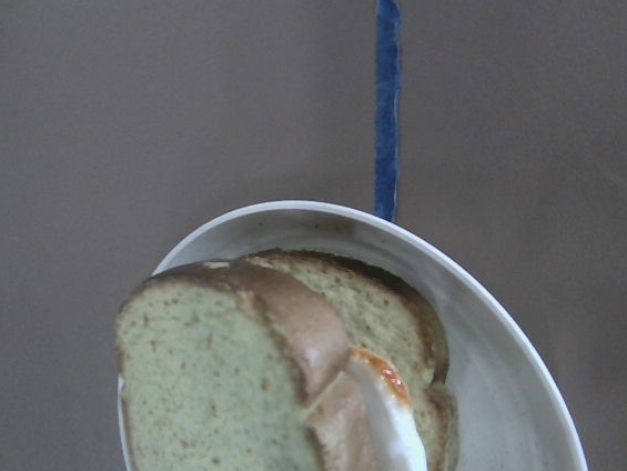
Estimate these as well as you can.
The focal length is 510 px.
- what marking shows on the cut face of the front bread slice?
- It has small brown specks scattered across it.
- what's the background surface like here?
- It's a plain grey-brown surface with a blue strip running along it.
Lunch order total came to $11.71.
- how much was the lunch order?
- The lunch order was $11.71.
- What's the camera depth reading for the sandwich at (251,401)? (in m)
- 0.150m.
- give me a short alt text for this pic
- Slices of pale green bread with a white and orange filling in a white dish.
